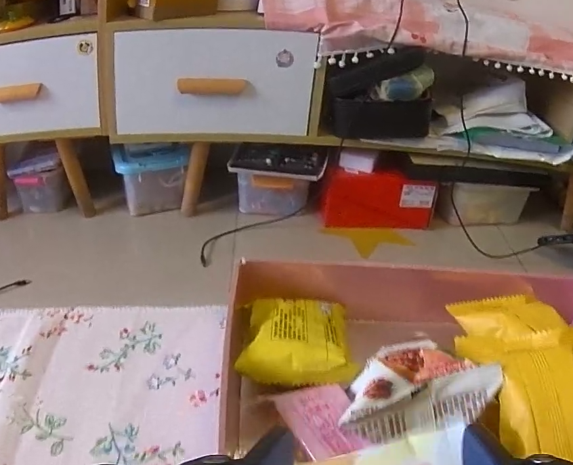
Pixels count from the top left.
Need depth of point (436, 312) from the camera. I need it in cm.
32.2 cm
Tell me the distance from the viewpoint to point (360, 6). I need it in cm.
85.8 cm
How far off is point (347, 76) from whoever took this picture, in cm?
87.9 cm
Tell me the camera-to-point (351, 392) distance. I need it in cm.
24.3 cm
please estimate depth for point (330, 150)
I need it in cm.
101.4 cm
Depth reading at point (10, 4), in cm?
87.3 cm
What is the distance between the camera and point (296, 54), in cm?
86.2 cm
